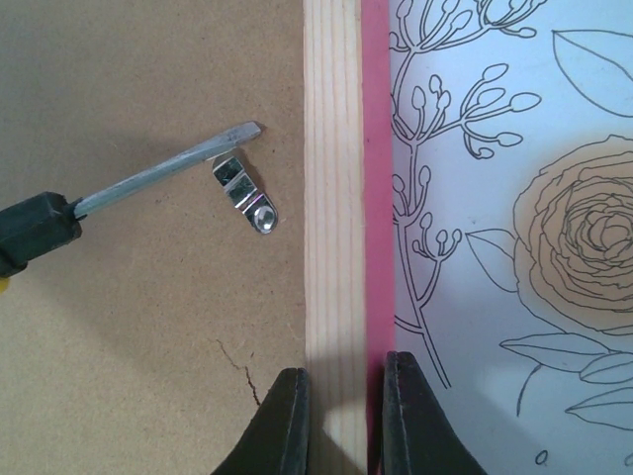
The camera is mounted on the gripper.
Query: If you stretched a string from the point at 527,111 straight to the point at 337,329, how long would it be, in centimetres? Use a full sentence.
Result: The direct distance between the point at 527,111 and the point at 337,329 works out to 6.2 centimetres.
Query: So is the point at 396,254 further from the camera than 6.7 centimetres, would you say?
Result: yep
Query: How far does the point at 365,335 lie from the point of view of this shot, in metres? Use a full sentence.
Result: The point at 365,335 sits 0.085 metres from the camera.
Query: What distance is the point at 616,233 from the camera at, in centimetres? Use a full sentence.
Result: The range from the camera to the point at 616,233 is 8.3 centimetres.
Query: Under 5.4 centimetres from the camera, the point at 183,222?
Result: nope
